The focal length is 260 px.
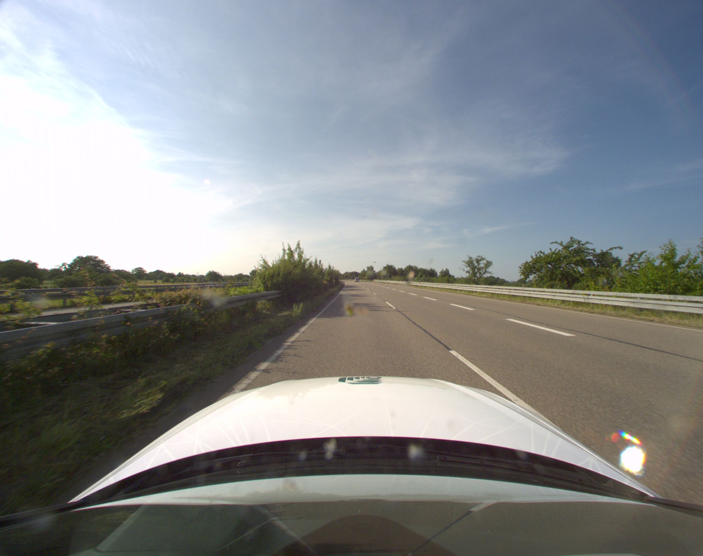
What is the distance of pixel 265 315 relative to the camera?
9.58 meters

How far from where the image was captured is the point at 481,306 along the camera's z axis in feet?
47.0

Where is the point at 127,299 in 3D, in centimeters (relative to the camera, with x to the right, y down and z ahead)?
(-444, 45, 510)

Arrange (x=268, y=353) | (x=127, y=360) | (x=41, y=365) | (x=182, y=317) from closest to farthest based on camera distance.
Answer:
(x=41, y=365) < (x=127, y=360) < (x=182, y=317) < (x=268, y=353)

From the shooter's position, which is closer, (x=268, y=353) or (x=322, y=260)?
(x=268, y=353)

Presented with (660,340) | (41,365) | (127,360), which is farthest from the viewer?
(660,340)

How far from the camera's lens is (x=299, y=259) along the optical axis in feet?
55.9

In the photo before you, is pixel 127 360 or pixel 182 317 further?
pixel 182 317

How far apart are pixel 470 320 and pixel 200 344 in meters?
8.56

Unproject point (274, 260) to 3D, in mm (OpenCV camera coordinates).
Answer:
(-4235, -821, 13642)

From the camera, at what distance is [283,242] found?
53.2 ft

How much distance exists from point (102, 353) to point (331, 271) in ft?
112

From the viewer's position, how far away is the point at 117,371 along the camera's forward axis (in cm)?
362

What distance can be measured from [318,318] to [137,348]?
22.6 ft

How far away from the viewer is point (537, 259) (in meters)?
30.8

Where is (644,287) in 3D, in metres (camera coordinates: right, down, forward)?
(14.26, 0.53, 13.01)

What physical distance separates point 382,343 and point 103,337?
489 centimetres

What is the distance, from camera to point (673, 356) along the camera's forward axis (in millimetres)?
5083

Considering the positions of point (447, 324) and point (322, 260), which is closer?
point (447, 324)

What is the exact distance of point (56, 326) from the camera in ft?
9.98

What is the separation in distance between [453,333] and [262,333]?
5.10 m

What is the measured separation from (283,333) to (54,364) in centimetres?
486

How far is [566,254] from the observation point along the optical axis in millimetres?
29327
